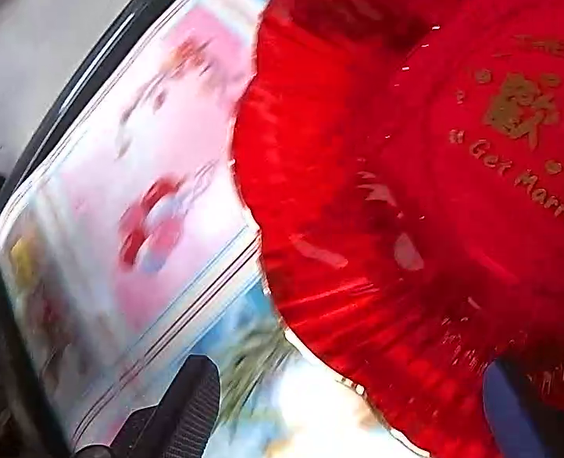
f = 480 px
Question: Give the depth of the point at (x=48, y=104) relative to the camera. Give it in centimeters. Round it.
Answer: about 178 cm

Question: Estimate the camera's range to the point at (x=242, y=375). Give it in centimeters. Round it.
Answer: about 20 cm

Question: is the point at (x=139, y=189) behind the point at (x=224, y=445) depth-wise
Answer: yes

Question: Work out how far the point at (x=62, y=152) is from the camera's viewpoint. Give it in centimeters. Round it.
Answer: about 30 cm

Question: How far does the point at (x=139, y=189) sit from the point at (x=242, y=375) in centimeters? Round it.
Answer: about 11 cm

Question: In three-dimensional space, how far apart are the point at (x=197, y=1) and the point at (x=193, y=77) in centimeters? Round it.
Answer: about 6 cm

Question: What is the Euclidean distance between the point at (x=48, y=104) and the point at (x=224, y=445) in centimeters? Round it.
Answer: about 195 cm

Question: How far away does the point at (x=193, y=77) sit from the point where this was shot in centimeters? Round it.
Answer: about 25 cm

